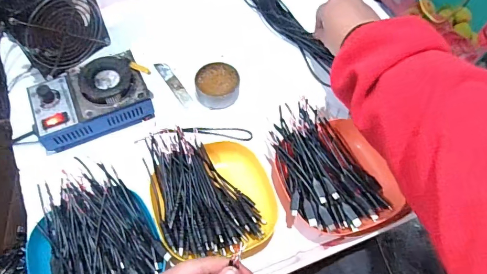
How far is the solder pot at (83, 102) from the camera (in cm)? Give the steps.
Endpoints: (33, 127), (147, 86)
Real size ~ 16.5 cm
Apparent size = sqrt((147 - 33)**2 + (127 - 86)**2) = 121 px
Focal length ~ 370 px
Distance from the camera = focal length * real size / apparent size = 370 * 16.5 / 121 = 50.5 cm
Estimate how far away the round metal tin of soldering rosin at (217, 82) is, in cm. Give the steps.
Endpoints: (217, 62), (217, 109)
Real size ~ 6.8 cm
Apparent size = 109 - 62 = 47 px
Distance from the camera = focal length * real size / apparent size = 370 * 6.8 / 47 = 53.5 cm
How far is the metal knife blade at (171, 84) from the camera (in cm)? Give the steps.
Endpoints: (159, 63), (189, 106)
Real size ~ 7.8 cm
Apparent size = sqrt((189 - 159)**2 + (106 - 63)**2) = 52 px
Distance from the camera = focal length * real size / apparent size = 370 * 7.8 / 52 = 55.5 cm
